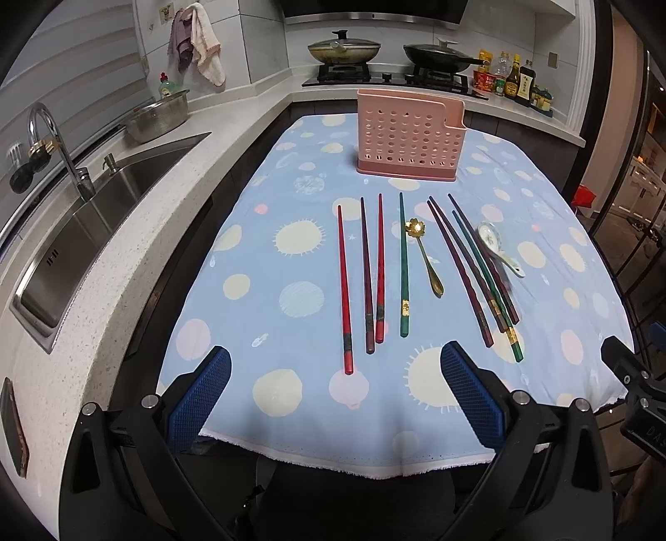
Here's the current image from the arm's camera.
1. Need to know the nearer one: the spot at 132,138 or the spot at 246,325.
the spot at 246,325
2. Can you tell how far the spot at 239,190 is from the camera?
51.5 cm
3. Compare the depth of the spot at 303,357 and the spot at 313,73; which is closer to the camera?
the spot at 303,357
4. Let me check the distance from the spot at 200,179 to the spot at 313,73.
120.6 cm
